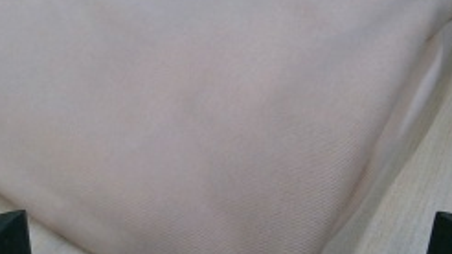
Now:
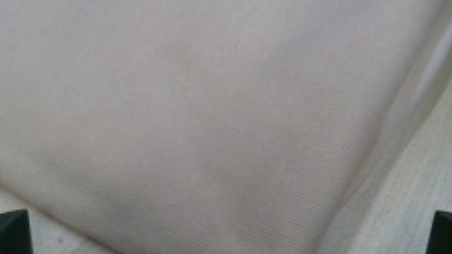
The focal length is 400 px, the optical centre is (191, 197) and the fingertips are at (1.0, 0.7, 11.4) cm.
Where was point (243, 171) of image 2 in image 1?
[245, 202]
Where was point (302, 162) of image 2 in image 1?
[297, 194]
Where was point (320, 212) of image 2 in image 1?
[314, 237]
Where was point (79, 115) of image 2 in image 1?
[101, 155]
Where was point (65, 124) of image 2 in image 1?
[88, 164]
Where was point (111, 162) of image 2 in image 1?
[129, 197]
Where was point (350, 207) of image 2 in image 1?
[345, 232]
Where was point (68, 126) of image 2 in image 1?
[92, 165]
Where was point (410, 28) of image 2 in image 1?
[391, 72]
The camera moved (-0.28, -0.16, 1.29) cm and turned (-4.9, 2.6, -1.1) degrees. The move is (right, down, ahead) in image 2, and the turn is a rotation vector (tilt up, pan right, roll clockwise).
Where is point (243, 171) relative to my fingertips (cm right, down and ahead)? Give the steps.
In image 1: (245, 202)
Lens distortion: small
Corrected for the turn = (245, 202) rotated by (4.9, -2.6, 1.1) degrees = (227, 169)
Shift in x = 227 − 243 = -16 px
Pixels from centre = 227 − 191 = 36 px
Depth = (focal length × move right − pixels from centre × move ahead) / shift = (400 × (-0.28) − 36 × 1.29) / (-16) = (-112 − 46.44) / (-16) = -158.44 / (-16) = 9.9 cm
Right of the camera = (x − centre x) × depth / focal length = (243 − 191) × 9.9 / 400 = 1.3 cm
Down from the camera = (y − centre y) × depth / focal length = (171 − 197) × 9.9 / 400 = -0.6 cm
Offset = (right, down, depth) − fingertips = (1.3, -0.6, 9.9) − (1.0, 0.7, 11.4) = (0.3, -1.3, -1.5) cm
Would the fingertips close on that exact spot? maybe
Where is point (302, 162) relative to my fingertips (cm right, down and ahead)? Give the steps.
In image 1: (297, 194)
Lens distortion: small
Corrected for the turn = (297, 194) rotated by (4.9, -2.6, 1.1) degrees = (279, 162)
Shift in x = 279 − 302 = -23 px
Pixels from centre = 279 − 191 = 88 px
Depth = (focal length × move right − pixels from centre × move ahead) / shift = (400 × (-0.28) − 88 × 1.29) / (-23) = (-112 − 113.52) / (-23) = -225.52 / (-23) = 9.8 cm
Right of the camera = (x − centre x) × depth / focal length = (302 − 191) × 9.8 / 400 = 2.7 cm
Down from the camera = (y − centre y) × depth / focal length = (162 − 197) × 9.8 / 400 = -0.9 cm
Offset = (right, down, depth) − fingertips = (2.7, -0.9, 9.8) − (1.0, 0.7, 11.4) = (1.7, -1.6, -1.6) cm
Would the fingertips close on that exact spot? no
